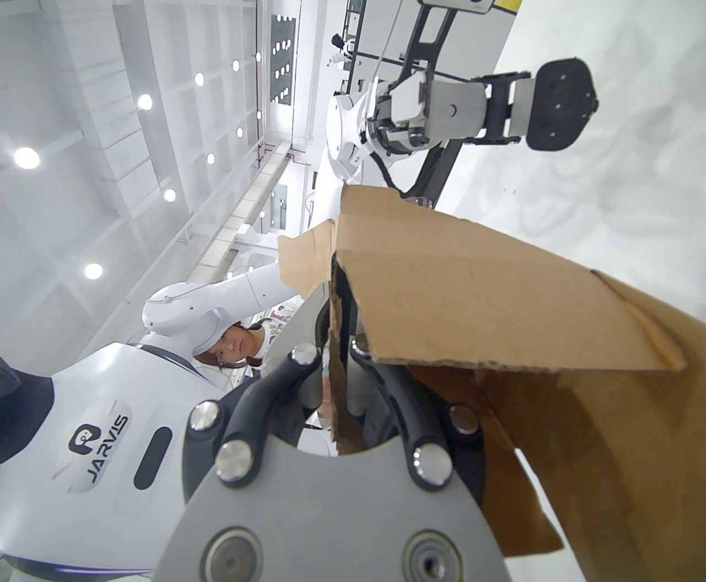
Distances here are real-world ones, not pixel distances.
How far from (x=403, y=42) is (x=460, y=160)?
44.03 inches

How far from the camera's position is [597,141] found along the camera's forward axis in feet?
0.70

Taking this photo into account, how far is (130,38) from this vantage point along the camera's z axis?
3.28 m

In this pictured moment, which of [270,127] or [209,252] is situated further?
[270,127]

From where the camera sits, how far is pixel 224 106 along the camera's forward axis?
5.06m

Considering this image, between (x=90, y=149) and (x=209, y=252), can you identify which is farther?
(x=209, y=252)

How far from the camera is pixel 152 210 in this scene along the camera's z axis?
4.34 meters

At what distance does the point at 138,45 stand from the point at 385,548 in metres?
5.50

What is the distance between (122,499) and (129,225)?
5142mm

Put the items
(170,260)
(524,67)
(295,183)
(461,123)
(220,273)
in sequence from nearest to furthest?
(461,123) → (524,67) → (170,260) → (220,273) → (295,183)

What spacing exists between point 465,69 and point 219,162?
5552 mm

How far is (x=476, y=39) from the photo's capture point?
105.2 cm

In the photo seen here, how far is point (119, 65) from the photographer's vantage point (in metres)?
3.32

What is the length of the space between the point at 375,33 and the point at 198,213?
5089mm

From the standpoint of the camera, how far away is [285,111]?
18.889ft

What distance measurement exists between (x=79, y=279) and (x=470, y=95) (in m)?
5.18

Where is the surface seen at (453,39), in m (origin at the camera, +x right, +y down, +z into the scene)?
(0.465, -1.028, 1.077)

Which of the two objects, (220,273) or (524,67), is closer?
(524,67)

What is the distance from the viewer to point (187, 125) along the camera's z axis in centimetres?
436.1

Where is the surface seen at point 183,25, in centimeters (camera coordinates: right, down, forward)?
(-251.0, -381.7, 367.6)

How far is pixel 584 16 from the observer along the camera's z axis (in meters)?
0.22

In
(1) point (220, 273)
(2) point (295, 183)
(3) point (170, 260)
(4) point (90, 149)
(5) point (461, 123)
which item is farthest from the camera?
(2) point (295, 183)

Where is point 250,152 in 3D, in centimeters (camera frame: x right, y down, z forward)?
(-229.5, -286.6, 607.7)
